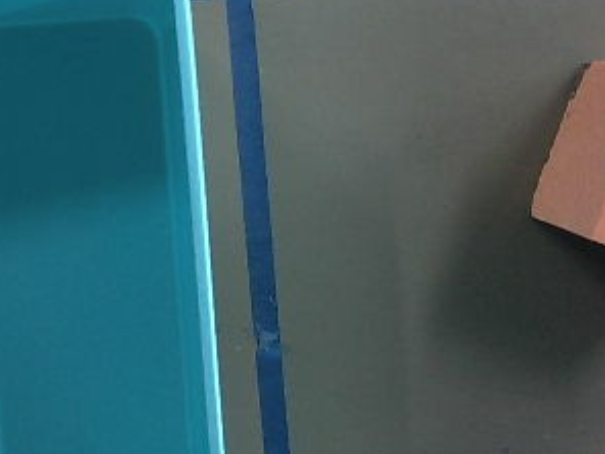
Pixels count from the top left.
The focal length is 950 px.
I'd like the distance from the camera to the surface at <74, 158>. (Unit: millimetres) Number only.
342

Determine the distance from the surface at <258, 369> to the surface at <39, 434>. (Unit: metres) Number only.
0.087

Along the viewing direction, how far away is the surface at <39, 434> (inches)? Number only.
14.1

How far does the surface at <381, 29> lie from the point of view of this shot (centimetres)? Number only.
35.1

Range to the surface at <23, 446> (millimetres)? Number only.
357

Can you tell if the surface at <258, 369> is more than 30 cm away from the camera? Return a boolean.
true

